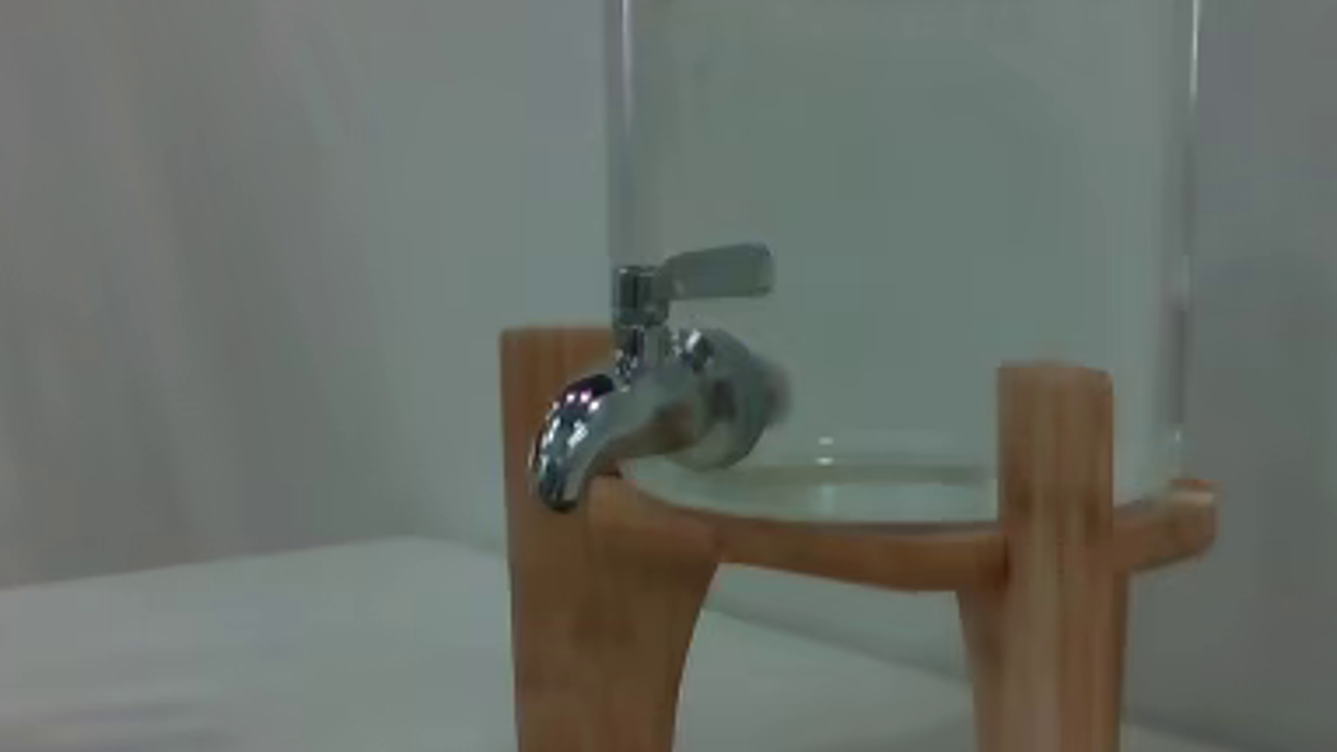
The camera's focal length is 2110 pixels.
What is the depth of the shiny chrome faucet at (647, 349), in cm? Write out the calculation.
Physical size ≈ 4.6 cm
Endpoints: (629, 265), (671, 457)
Apparent size = √((671 - 629)² + (457 - 265)²) = 197 px
Distance = focal length · physical size / apparent size = 2110 · 4.6 / 197 = 49.3 cm
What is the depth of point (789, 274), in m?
0.502
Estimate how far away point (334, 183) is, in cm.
106.3
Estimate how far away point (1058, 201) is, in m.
0.496
